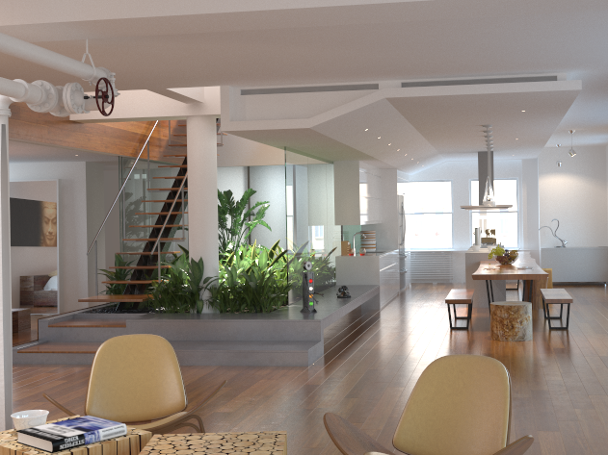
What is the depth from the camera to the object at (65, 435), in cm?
349.4
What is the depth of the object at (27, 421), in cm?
361.4
